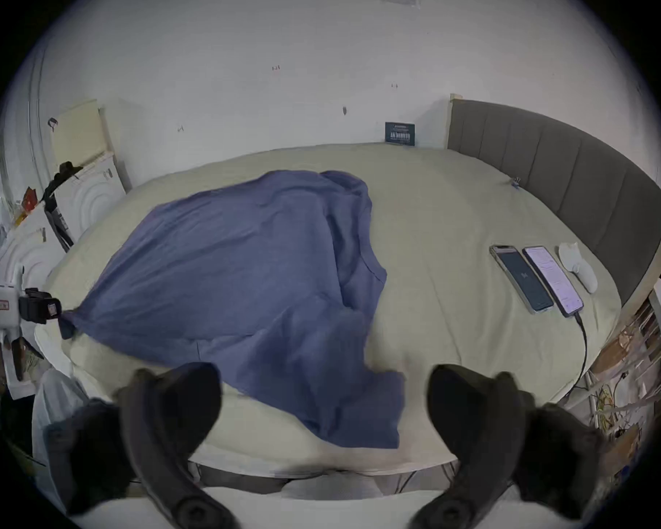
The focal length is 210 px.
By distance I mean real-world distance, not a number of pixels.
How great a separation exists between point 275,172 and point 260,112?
0.771 metres

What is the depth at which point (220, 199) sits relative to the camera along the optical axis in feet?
1.433

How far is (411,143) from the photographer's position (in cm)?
101.3

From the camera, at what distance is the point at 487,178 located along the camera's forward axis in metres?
0.502

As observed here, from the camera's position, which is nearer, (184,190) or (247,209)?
(247,209)

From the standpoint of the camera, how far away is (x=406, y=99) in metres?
0.842

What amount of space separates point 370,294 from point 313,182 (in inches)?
11.63

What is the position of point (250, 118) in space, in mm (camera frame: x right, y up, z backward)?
(-435, 801, -896)

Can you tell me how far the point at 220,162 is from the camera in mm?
939

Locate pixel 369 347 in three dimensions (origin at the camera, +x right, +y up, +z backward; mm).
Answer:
(41, -85, -200)

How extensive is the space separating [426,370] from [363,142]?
1.161m

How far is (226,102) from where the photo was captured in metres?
0.810

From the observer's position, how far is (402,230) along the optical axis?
33.7 centimetres

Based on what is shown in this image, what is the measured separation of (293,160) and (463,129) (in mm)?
840

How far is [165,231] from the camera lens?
0.372m

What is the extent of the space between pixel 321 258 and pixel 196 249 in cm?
23.2

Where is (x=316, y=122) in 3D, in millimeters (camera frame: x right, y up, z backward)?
(-73, 765, -944)

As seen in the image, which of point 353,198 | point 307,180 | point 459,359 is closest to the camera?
point 459,359

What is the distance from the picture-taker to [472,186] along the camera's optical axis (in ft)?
1.525

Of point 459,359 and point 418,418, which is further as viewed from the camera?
point 459,359

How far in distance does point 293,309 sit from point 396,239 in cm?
19.9

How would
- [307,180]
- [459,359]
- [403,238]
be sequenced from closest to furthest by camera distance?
[459,359]
[403,238]
[307,180]

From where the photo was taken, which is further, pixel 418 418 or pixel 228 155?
pixel 228 155
